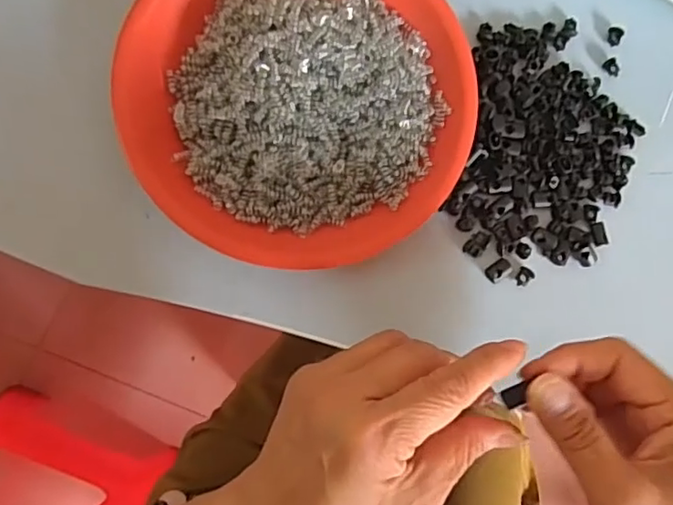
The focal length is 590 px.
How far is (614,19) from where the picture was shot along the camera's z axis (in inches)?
14.58

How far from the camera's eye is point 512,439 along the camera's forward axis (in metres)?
0.26

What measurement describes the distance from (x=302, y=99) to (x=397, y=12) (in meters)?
0.09

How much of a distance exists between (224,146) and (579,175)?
0.700 feet

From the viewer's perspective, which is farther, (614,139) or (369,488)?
(614,139)

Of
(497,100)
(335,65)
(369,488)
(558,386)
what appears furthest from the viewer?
(497,100)

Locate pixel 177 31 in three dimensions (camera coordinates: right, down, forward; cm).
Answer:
(-8.9, -12.5, 34.4)

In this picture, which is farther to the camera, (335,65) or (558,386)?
(335,65)

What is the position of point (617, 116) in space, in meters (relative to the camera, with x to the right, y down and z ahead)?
(0.178, -0.086, 0.363)

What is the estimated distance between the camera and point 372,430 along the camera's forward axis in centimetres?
21.3

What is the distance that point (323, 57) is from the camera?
326 mm

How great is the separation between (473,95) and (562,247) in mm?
106

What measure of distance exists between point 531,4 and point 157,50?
0.763ft

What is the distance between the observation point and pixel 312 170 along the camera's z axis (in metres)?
0.33

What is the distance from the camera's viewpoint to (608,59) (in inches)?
14.53

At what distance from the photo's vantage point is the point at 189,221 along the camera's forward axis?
0.32m

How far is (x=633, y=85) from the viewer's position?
36.7cm

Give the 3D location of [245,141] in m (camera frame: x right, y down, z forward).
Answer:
(-0.049, -0.061, 0.330)

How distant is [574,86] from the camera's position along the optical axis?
363 mm

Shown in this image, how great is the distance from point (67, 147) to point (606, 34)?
33.9 centimetres

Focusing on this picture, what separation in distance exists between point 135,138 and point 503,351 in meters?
0.22

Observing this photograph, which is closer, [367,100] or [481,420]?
[481,420]

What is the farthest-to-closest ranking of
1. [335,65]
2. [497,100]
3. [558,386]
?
[497,100], [335,65], [558,386]
